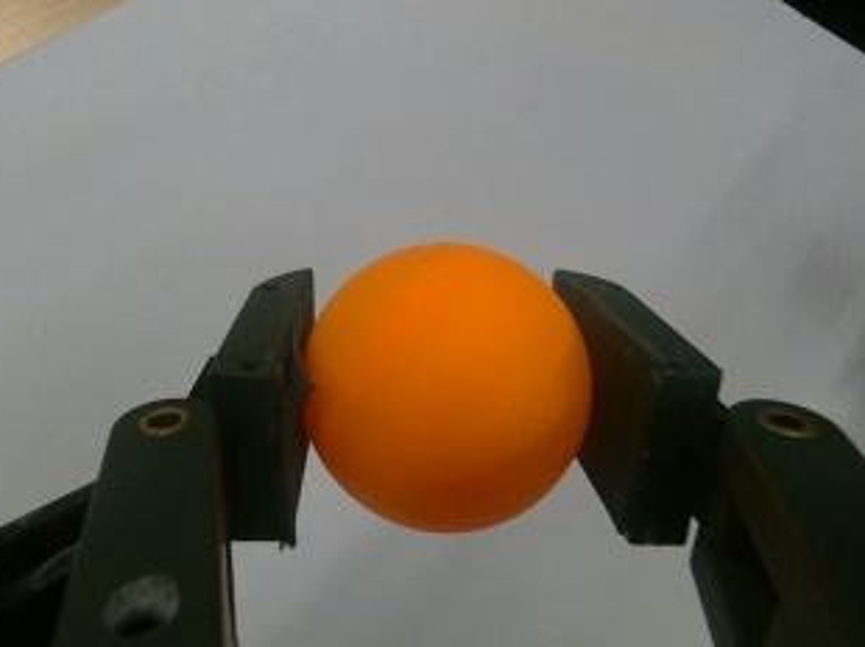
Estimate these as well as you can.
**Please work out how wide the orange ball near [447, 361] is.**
3.9 centimeters

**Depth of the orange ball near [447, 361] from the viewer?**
8.0 centimeters

